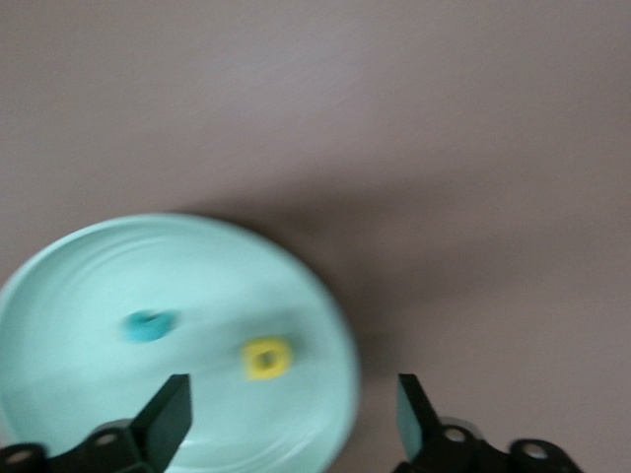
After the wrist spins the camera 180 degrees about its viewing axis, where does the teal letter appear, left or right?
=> right
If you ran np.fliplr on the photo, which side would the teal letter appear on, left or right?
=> right
